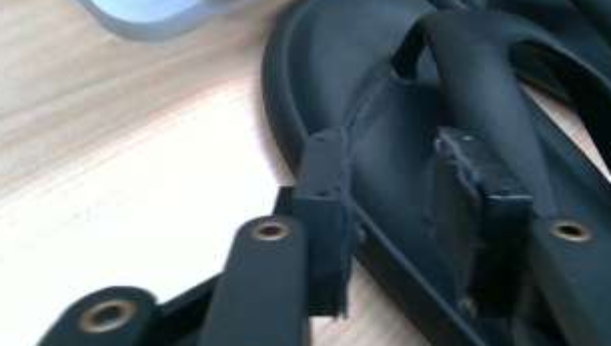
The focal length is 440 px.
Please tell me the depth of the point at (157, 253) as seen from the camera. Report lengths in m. 0.161 m
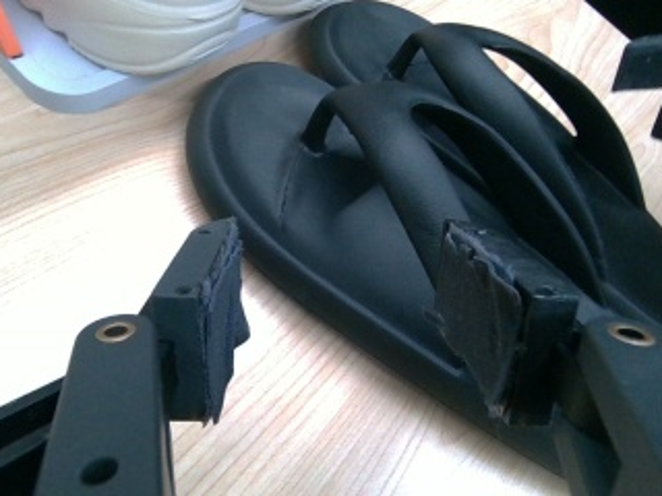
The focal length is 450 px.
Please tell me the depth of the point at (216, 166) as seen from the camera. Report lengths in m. 0.190 m
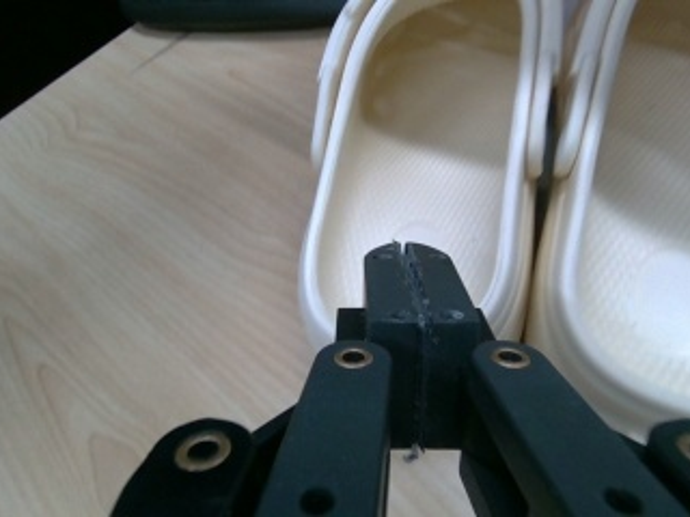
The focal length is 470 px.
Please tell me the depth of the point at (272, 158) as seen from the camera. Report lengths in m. 0.300 m
